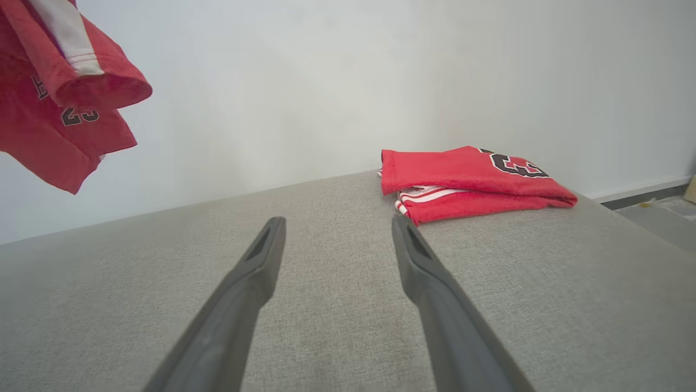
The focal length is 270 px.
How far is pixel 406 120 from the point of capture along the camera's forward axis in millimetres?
600

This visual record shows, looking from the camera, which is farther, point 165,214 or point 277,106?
point 277,106

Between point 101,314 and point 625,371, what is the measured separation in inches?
15.36

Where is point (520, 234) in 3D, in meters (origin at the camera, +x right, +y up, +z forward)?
(0.170, -0.018, 0.263)

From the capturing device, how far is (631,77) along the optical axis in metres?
0.60

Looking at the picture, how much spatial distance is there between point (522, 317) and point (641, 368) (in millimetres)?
69

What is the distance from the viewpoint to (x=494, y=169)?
33.4 cm

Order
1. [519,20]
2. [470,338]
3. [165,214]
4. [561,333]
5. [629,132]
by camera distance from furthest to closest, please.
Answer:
[629,132] > [519,20] > [165,214] > [561,333] > [470,338]

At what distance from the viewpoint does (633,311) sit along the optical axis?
18.3 cm

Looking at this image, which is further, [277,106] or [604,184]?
[604,184]

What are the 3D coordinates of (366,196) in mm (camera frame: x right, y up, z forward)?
(24, 27, 368)

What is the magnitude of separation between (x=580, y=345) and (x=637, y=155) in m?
0.89

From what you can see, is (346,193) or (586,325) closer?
(586,325)

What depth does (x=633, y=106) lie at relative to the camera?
63.9 centimetres

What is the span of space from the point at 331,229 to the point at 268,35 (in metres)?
0.42

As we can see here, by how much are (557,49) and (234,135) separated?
72.4 cm

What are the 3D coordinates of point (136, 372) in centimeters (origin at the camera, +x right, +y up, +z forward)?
(-15.0, -11.0, 18.2)

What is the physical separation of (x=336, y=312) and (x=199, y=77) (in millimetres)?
536

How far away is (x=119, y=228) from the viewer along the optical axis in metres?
0.36

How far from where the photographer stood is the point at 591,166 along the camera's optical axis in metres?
0.71

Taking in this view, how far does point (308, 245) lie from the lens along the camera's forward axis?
0.927 ft

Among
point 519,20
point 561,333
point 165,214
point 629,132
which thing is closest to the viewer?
point 561,333

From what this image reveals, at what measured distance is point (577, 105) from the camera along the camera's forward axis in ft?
2.05
